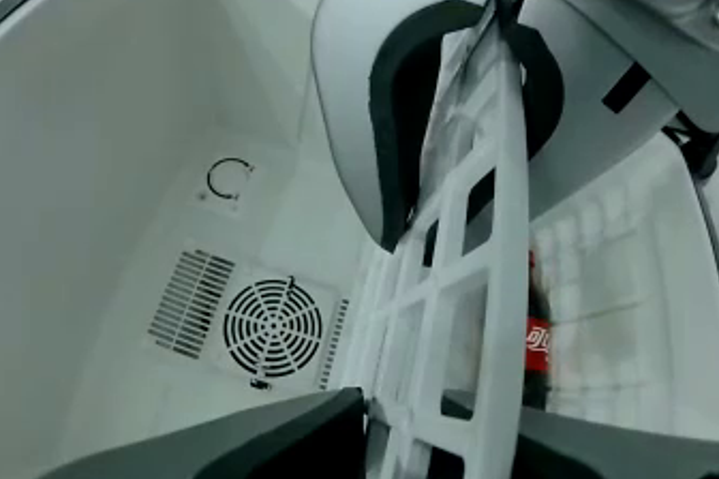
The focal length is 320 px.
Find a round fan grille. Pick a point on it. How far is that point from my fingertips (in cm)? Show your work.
Where the fingertips would meet: at (417, 388), depth ≈ 11.0 cm
Round fan grille: at (272, 328), depth ≈ 24.9 cm
Ahead = object depth - fingertip depth = 24.9 - 11.0 = 13.9 cm
Right of the fingertips ≈ -10.8 cm
Down from the fingertips ≈ 1.9 cm
Distance = √(ahead² + right² + down²) = √(13.9² + (-10.8)² + 1.9²) = 17.7 cm
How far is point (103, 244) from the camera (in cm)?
19.5
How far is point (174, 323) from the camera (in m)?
0.230
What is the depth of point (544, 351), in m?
0.263
